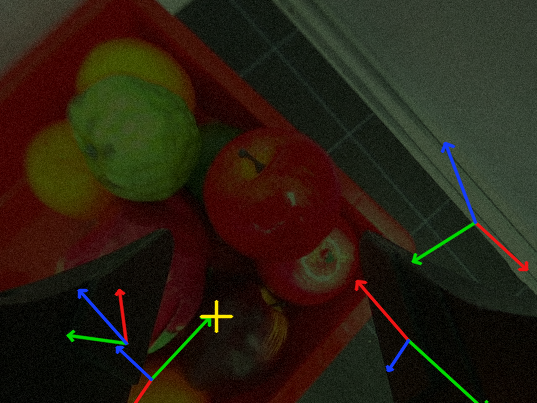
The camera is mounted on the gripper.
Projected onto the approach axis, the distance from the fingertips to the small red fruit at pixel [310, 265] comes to 28 millimetres.
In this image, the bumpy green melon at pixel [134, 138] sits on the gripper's left.
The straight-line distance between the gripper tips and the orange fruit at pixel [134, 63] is 154 millimetres.
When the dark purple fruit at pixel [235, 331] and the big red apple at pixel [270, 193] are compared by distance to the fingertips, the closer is the big red apple.
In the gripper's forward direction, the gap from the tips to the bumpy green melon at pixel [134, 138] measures 53 millimetres.
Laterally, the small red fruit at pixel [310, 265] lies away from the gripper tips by 30 millimetres right.
